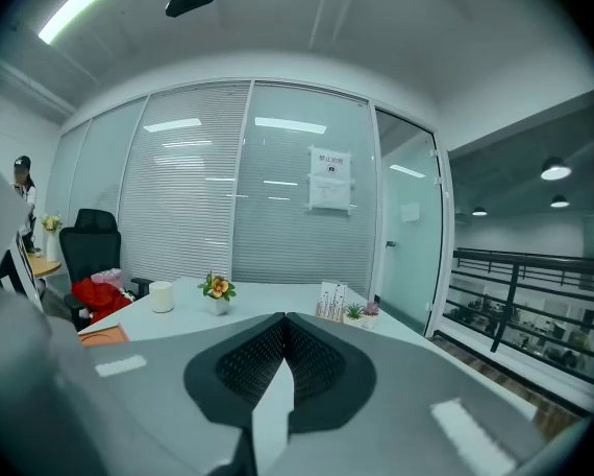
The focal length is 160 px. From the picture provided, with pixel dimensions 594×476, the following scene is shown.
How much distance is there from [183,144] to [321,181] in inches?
43.18

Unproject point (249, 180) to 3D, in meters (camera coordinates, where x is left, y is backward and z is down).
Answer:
(0.326, -1.030, -0.402)

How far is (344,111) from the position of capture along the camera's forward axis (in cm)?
110.8

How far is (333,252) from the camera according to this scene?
44.33 inches

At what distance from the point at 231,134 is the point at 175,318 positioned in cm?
120.2

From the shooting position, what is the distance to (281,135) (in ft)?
3.436

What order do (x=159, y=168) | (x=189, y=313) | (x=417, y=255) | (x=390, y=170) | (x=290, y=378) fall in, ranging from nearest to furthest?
(x=290, y=378)
(x=189, y=313)
(x=159, y=168)
(x=390, y=170)
(x=417, y=255)

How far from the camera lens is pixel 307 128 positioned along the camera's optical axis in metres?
1.071

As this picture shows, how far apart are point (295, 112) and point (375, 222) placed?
1.071m

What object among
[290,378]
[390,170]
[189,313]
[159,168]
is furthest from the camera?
[390,170]

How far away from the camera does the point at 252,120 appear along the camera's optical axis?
1.013m

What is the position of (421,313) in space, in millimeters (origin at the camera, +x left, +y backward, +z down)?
(-1369, -1390, 821)

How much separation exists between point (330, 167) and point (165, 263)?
56.22 inches

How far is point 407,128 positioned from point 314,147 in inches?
44.32

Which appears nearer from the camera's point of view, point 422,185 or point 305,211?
point 305,211

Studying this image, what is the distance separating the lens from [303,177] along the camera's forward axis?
107.9 centimetres

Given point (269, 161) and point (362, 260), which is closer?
point (269, 161)

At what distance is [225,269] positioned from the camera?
1022 millimetres

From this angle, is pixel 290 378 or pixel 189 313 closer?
pixel 290 378

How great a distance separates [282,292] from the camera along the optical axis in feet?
2.471

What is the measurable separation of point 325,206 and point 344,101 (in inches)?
38.85

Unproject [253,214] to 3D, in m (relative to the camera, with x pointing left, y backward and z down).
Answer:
(0.293, -1.042, -0.160)

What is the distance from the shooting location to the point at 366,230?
1156 millimetres
